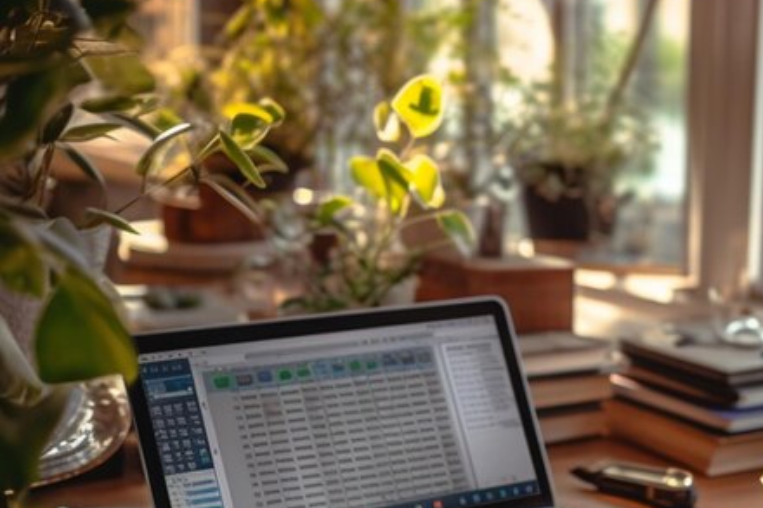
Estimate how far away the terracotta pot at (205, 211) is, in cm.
260.1
